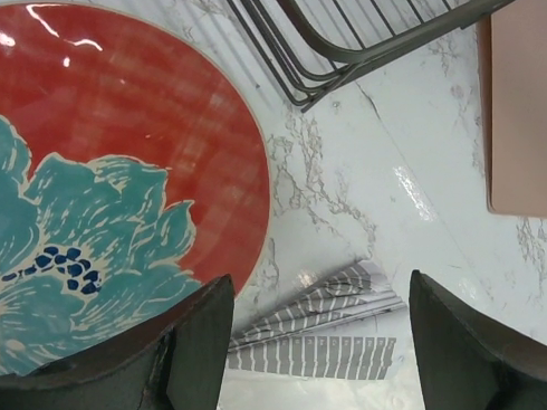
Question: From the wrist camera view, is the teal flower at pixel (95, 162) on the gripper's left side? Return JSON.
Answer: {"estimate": true}

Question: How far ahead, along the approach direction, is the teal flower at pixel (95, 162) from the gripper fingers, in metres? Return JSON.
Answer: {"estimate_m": 0.116}

